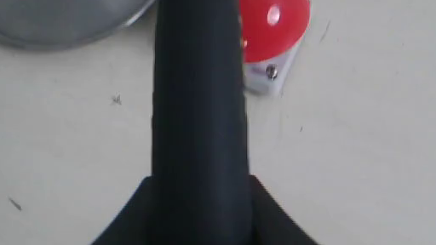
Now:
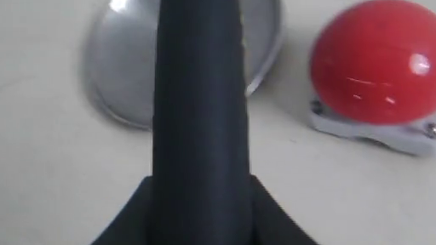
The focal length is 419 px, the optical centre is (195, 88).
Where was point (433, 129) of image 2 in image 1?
[274, 71]
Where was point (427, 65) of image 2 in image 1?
[279, 16]
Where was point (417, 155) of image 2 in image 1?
[259, 92]
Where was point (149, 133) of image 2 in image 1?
[25, 50]
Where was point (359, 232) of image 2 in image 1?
hidden
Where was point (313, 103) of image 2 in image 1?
hidden
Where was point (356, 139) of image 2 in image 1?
hidden
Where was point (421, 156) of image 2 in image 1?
[261, 94]
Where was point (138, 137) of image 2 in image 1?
[12, 54]
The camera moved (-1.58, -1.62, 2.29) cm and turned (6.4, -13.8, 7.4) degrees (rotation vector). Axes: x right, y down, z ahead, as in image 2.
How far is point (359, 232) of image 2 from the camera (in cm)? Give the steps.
In image 1: hidden, so can't triangulate
Depth ~ 26.9 cm
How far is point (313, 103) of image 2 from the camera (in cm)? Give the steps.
In image 1: hidden, so can't triangulate
Depth ~ 29.5 cm
